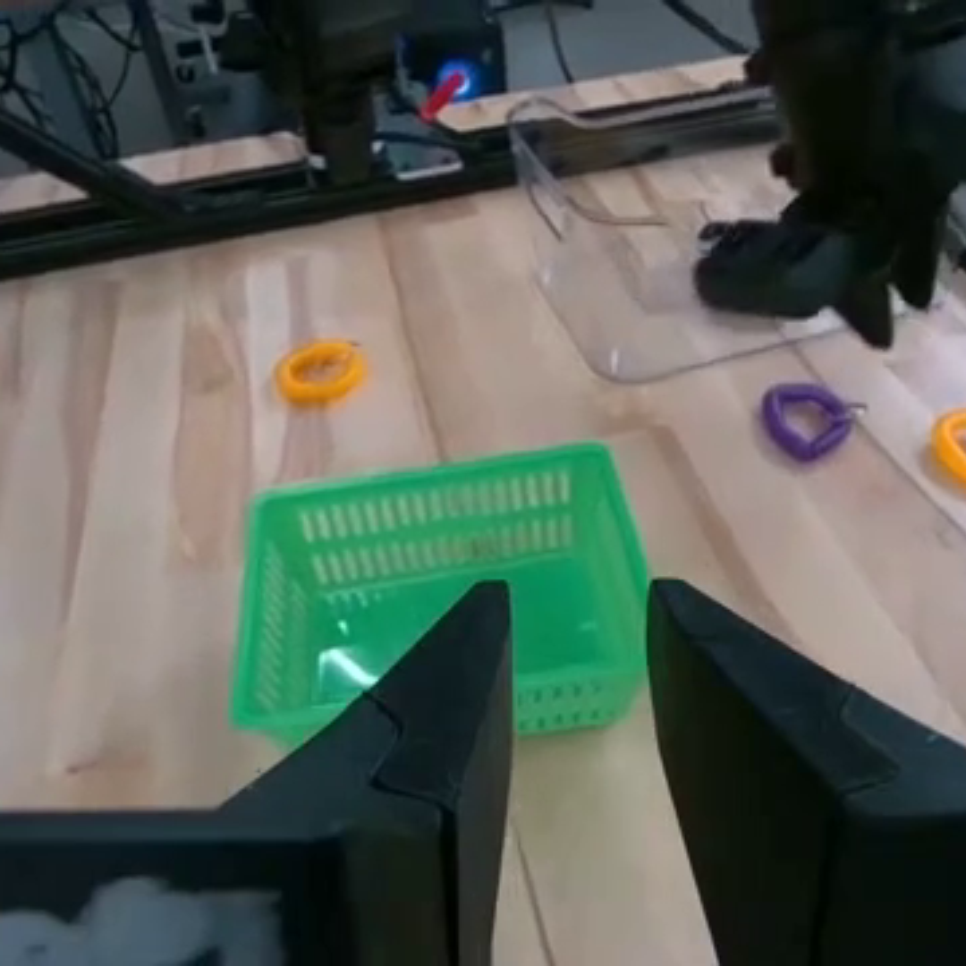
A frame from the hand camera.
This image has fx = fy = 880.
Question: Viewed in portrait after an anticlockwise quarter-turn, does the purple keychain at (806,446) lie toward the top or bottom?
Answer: Top

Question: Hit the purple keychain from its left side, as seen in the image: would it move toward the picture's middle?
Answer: No

